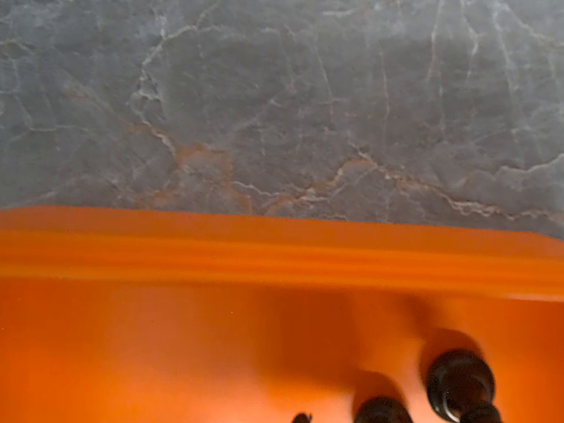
(1) How far back from the lens is the spot at (542, 128)? (Unit: centimeters)
Solution: 10.1 cm
(2) How far is the spot at (132, 178) from where the picture was taken? (Unit: centimeters)
Solution: 12.2 cm
(3) Looking at this photo, what's the depth of the spot at (103, 419)? (Unit: centimeters)
Solution: 12.5 cm
(4) What depth does the camera see the spot at (372, 305) at? (Unit: centimeters)
Solution: 10.9 cm
(5) Distance, the spot at (372, 305) to the spot at (132, 178)? (Unit: centimeters)
Solution: 7.8 cm
(6) please estimate depth for the spot at (130, 33)
(Unit: centimeters)
Solution: 11.9 cm
(7) Where along the depth axis is the spot at (482, 344), counting from the camera? (Unit: centimeters)
Solution: 10.5 cm
